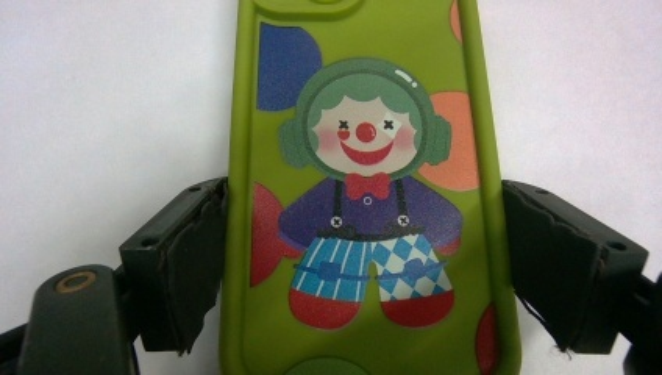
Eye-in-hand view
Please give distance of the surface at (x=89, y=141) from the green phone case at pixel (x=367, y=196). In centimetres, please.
9.4 centimetres
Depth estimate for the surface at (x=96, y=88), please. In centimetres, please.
11.5 centimetres
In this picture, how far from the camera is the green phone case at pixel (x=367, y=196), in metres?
0.086 metres
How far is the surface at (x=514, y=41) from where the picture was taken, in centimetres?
11.6 centimetres
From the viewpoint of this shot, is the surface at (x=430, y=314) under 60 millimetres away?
No
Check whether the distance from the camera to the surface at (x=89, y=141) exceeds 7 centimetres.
Yes
